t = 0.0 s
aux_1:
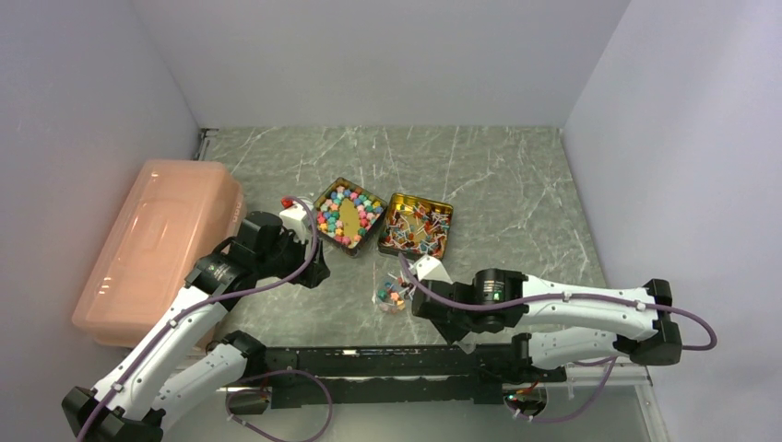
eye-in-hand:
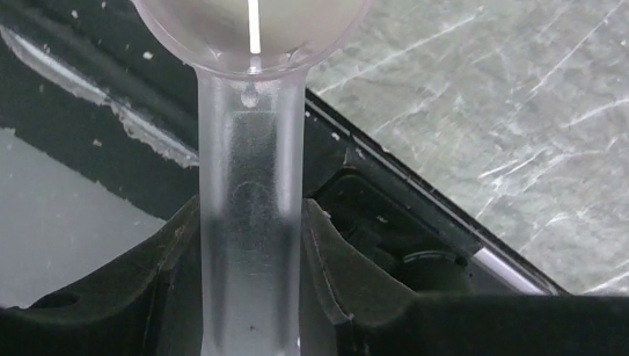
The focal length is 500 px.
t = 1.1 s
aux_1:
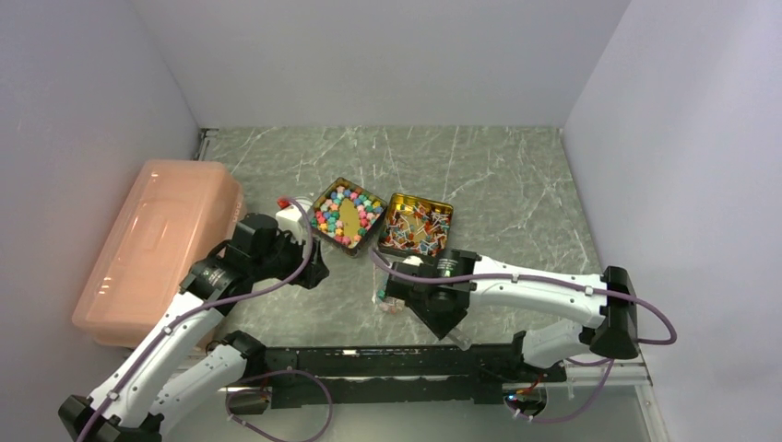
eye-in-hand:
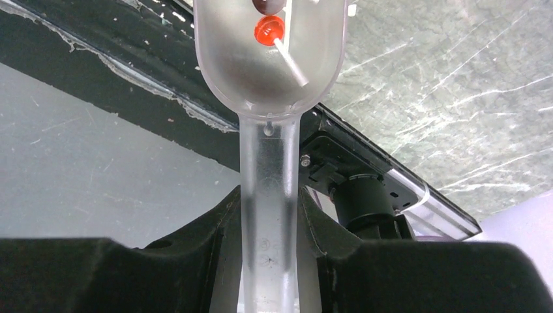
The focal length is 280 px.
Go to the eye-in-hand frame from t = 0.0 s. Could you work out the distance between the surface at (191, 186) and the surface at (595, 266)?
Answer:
28.8 cm
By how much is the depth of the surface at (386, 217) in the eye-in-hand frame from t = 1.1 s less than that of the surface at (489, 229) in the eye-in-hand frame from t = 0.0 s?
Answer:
6.0 cm
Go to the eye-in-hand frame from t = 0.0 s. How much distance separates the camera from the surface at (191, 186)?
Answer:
29.9 cm
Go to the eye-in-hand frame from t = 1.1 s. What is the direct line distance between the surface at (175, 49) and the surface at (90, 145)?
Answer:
14.3 cm
